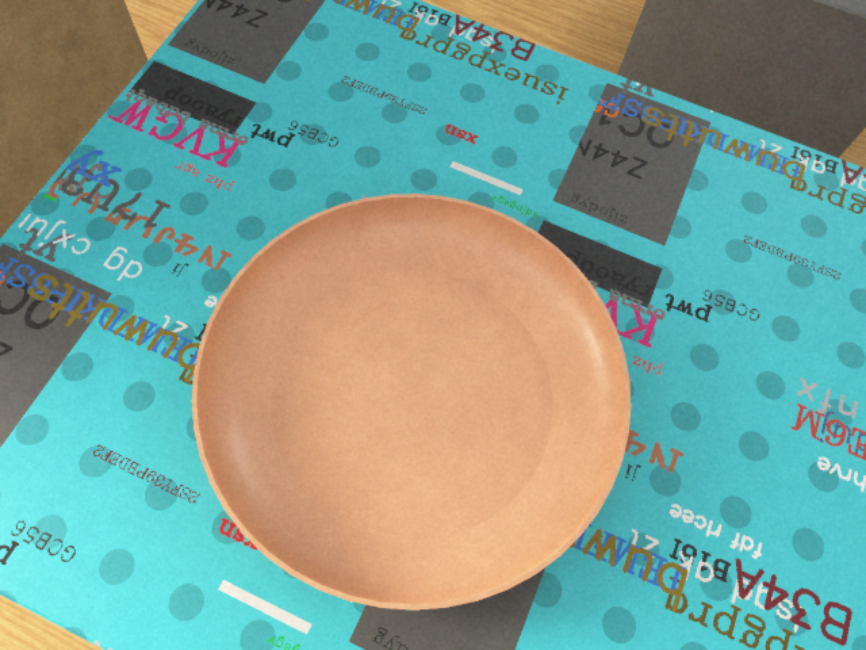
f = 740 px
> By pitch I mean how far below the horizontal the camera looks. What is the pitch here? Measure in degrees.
65
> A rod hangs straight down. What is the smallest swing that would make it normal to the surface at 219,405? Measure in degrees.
40
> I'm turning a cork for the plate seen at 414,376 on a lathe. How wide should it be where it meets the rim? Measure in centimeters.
26
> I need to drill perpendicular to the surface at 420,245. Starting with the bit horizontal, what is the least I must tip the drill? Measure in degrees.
64
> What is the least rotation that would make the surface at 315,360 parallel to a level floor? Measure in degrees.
0
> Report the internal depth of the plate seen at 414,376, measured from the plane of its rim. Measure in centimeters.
3
